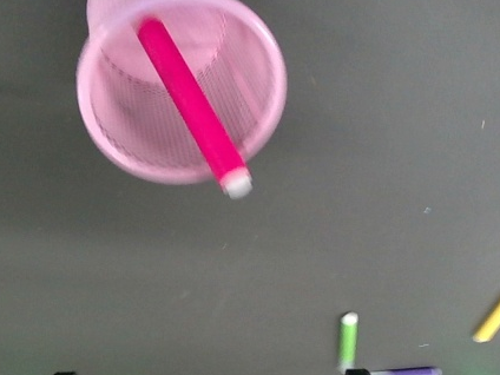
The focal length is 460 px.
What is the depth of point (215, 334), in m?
0.496
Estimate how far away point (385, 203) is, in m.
0.423
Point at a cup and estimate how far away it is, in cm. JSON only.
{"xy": [116, 140], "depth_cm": 21.4}
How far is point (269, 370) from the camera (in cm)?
58.4
